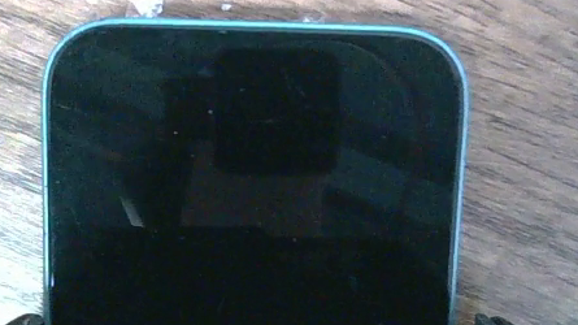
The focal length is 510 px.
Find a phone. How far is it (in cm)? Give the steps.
Pixel: (253, 178)
Opposite edges: (46, 248), (456, 248)
Size in the image = 456 - 46 = 410 px
Real size: about 7.1 cm
Distance from the camera = focal length * real size / size in the image = 510 * 7.1 / 410 = 8.8 cm
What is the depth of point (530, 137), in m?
0.092
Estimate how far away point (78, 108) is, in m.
0.084
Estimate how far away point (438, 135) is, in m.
0.086
